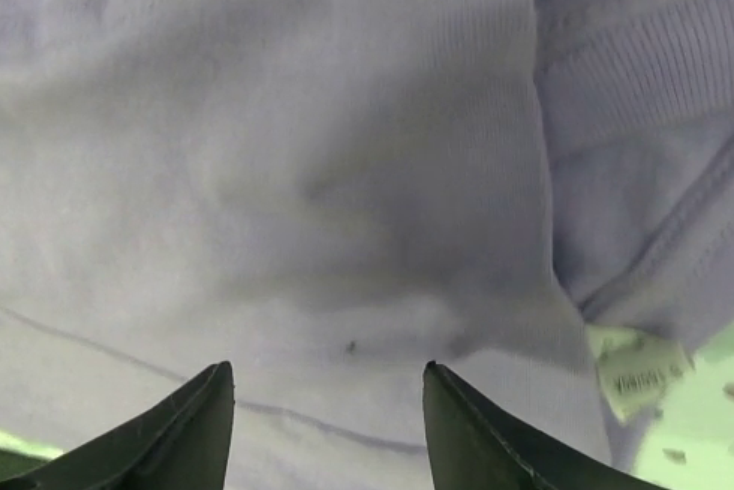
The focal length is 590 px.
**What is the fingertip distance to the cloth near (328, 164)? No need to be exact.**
0.05 m, roughly.

